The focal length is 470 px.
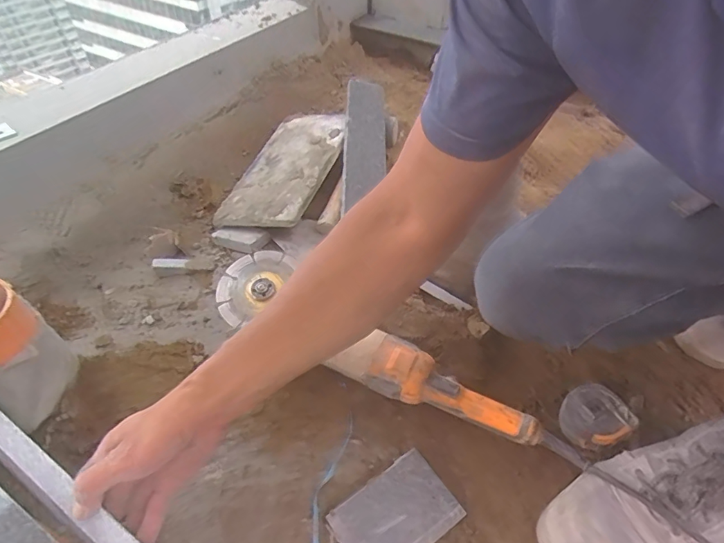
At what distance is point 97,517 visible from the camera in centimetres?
39.1

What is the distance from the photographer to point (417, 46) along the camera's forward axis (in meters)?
1.213

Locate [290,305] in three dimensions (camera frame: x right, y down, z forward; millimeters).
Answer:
(-60, 28, 395)

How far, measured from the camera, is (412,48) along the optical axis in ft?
3.975

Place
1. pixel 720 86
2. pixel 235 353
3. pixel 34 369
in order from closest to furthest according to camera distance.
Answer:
pixel 720 86, pixel 235 353, pixel 34 369

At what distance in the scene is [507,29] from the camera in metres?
0.252

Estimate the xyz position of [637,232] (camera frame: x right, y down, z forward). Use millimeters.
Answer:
(240, -34, 406)

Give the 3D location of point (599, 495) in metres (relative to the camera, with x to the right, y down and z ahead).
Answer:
(0.230, 0.216, 0.451)

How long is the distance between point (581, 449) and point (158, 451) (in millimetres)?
451

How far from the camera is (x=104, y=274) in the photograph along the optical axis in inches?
28.51

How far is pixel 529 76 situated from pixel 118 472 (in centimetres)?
42.4

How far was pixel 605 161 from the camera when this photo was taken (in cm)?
48.6

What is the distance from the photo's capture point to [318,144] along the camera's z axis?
34.29 inches

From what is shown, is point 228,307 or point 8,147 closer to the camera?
point 228,307

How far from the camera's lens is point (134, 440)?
395 mm

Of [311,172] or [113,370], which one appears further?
[311,172]

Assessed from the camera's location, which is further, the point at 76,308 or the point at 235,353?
the point at 76,308

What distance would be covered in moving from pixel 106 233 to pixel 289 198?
309 millimetres

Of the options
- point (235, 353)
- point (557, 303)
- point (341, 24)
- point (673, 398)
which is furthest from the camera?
point (341, 24)

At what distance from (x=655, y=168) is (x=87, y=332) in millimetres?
705

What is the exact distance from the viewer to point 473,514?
0.491 meters

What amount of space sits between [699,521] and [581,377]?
7.72 inches

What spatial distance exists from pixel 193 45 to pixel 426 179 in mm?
783
